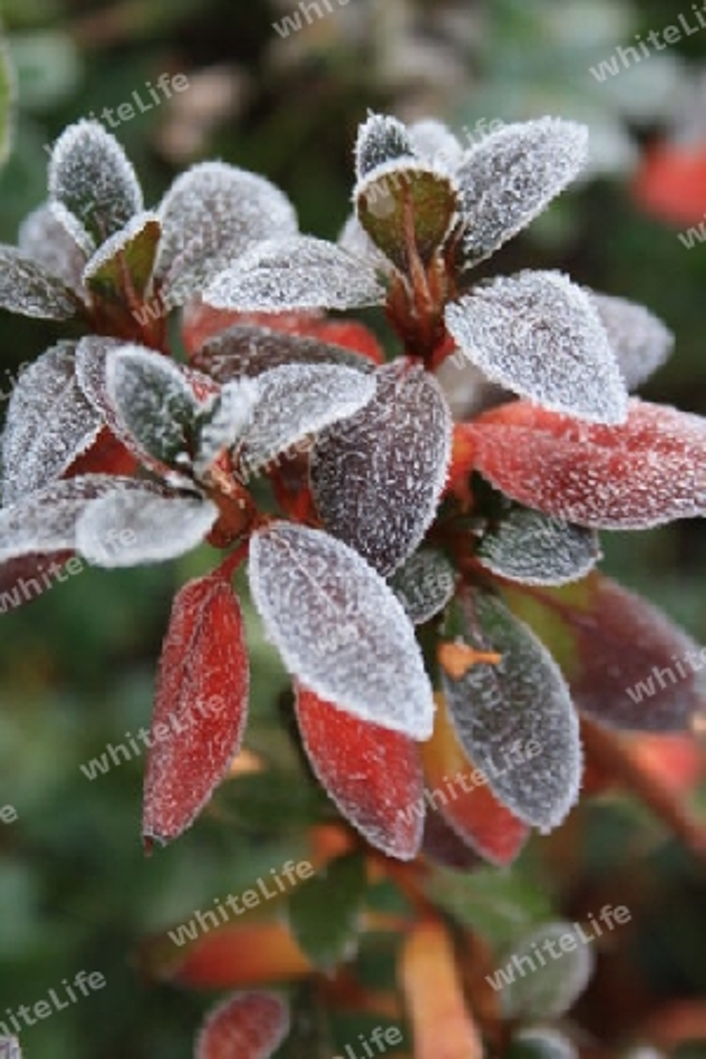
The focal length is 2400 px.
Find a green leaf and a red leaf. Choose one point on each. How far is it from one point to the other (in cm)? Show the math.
Green leaf: at (514, 714), depth ~ 22.7 cm
Red leaf: at (196, 707), depth ~ 21.1 cm
Gap in the image plane ~ 2.9 cm
Depth gap = 22.7 - 21.1 = 1.6 cm
Distance = sqrt(gap in the image plane**2 + depth gap**2) = sqrt(2.9**2 + 1.6**2) = 3.3 cm
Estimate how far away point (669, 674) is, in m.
0.24
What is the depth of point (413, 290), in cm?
22.1
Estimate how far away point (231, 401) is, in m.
0.20
